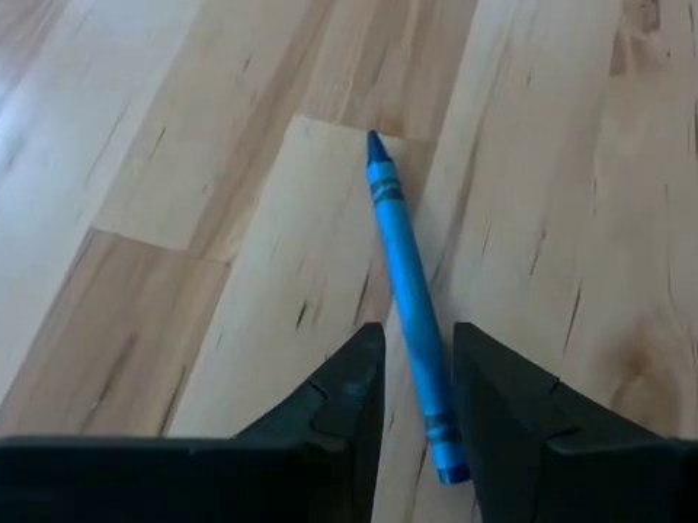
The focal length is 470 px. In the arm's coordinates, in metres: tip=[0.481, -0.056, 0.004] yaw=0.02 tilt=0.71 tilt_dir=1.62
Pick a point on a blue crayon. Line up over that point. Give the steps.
Blue crayon: at (403, 291)
Where the gripper would land: (422, 351)
Gap right in the image ~ -0.004 m
Gap up in the image ~ 0.015 m
Image right, in the arm's axes = (cos(yaw), sin(yaw)) = (cos(0.02), sin(0.02)) = (1.000, 0.020)
Image up, in the arm's axes = (-sin(yaw), cos(yaw)) = (-0.020, 1.000)
Move = gap right * image right + gap up * image up = -0.004 * (1.000, 0.020) + 0.015 * (-0.020, 1.000) = (-0.004, 0.015) m
New position = tip + move = (0.481, -0.056) + (-0.004, 0.015) = (0.477, -0.041) m
Length of the move = sqrt((-0.004)**2 + 0.015**2) = 0.016 m
Lined up already (within 0.02 m)? 0.016 < 0.02, so yes
